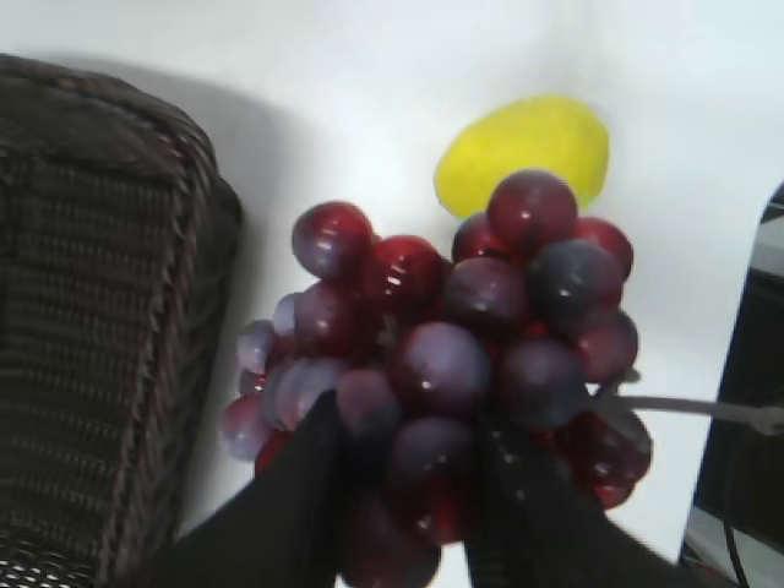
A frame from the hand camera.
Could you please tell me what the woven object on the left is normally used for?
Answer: Holding or carrying things
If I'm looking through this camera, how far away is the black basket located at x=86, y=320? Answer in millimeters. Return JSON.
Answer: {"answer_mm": 385}
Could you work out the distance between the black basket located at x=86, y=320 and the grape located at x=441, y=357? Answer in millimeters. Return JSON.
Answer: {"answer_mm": 349}
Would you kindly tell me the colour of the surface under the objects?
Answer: The surface is white.
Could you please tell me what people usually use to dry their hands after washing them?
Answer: A towel
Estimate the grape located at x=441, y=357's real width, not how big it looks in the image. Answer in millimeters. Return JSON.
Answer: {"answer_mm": 17}
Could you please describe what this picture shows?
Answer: A dark gripper is at a bunch of red and purple grapes above a white surface, with a yellow fruit-like object and a dark woven basket nearby.
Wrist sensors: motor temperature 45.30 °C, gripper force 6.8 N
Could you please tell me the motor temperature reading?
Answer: 45.30 °C
